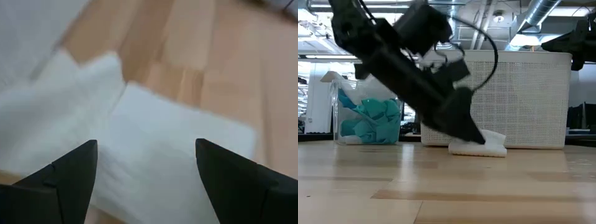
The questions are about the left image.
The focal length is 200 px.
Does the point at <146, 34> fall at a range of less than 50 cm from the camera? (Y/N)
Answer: Y.
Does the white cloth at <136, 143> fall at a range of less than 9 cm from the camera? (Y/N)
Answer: N.
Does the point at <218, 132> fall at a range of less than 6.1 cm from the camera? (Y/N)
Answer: N.
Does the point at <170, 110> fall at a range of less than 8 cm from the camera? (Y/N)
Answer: N.
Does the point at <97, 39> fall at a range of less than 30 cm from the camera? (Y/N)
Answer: Y.
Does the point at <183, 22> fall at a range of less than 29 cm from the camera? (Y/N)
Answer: Y.
